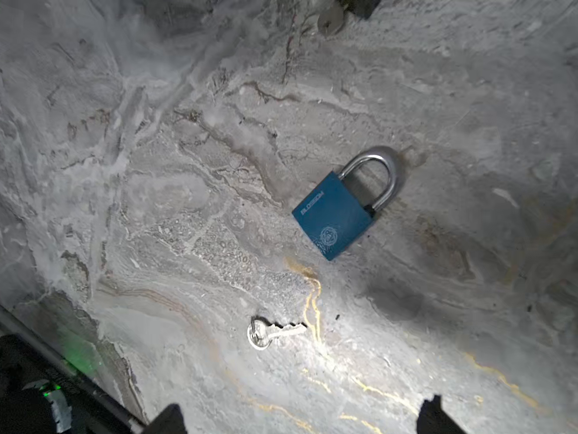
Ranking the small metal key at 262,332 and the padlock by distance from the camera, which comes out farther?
small metal key

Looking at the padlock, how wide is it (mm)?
35

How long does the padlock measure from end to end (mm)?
68

